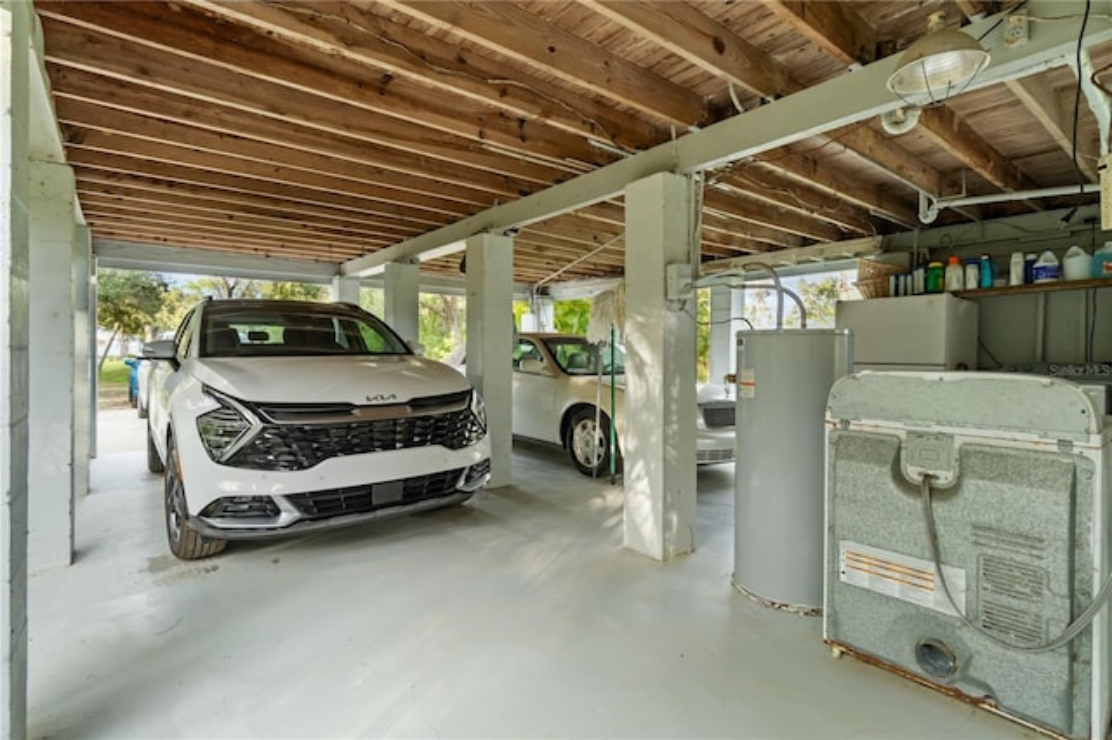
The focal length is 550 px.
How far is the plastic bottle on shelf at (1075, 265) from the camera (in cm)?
436.3
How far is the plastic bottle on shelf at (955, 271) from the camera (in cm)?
503.9
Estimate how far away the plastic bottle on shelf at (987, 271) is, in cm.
489.1
